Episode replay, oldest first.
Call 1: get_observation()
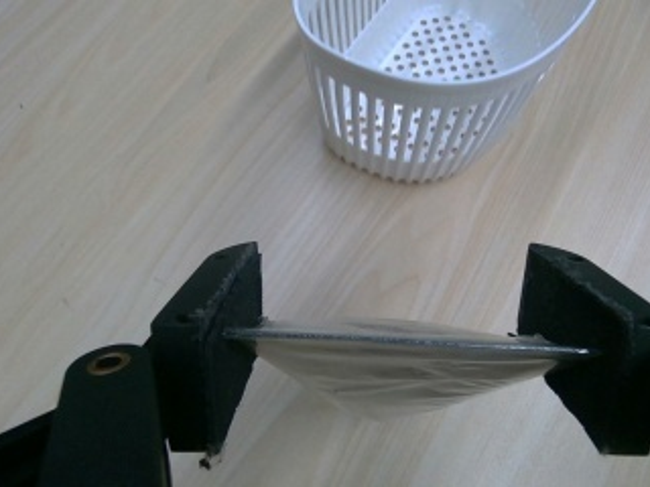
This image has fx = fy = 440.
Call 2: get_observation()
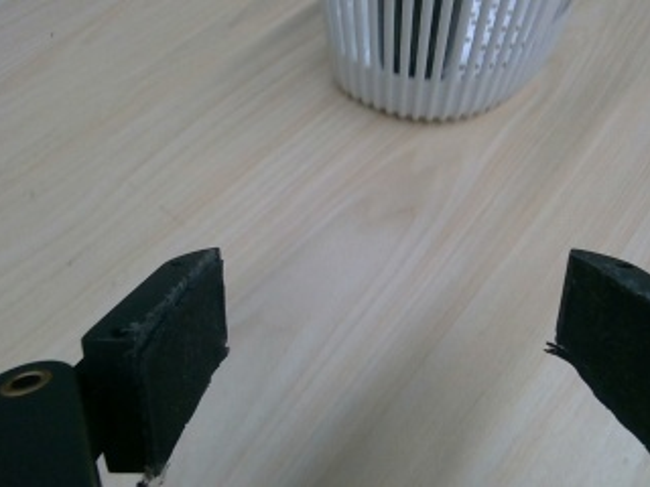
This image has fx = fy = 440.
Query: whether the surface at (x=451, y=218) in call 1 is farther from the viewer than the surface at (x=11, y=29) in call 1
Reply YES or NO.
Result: NO
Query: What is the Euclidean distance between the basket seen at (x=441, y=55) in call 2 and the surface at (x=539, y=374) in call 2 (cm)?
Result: 14.4 centimeters
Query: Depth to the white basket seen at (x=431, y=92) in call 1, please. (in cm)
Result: 17.0 centimeters
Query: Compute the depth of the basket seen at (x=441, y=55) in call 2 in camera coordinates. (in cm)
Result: 19.8 centimeters
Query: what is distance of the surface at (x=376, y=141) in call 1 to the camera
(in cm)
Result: 22.6 centimeters
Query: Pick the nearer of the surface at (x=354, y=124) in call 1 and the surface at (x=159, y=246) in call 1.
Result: the surface at (x=354, y=124) in call 1
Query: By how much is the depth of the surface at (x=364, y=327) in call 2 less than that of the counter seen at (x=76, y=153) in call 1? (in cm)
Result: 10.1 centimeters
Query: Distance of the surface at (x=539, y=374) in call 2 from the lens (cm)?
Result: 17.0 centimeters
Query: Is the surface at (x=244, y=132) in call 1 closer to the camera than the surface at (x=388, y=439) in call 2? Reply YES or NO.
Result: NO
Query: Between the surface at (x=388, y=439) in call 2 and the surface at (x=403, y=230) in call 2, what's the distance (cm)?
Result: 9.3 centimeters
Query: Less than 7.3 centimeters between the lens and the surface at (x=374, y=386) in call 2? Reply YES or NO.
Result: NO
